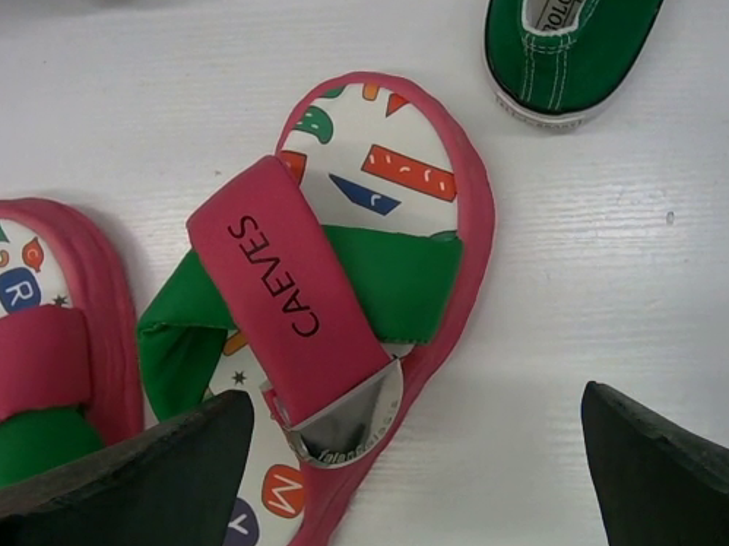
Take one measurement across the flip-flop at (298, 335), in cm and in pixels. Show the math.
Actual size ~ 11.1 cm
Opposite edges: (182, 262), (409, 404)
Apparent size = sqrt((409 - 182)**2 + (404 - 262)**2) = 268 px
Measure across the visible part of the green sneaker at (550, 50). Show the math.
Actual size ~ 6.1 cm
Opposite edges: (485, 50), (639, 50)
Apparent size = 639 - 485 = 154 px
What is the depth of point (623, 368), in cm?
27.2
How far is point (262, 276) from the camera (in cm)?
19.4
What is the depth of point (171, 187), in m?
0.285
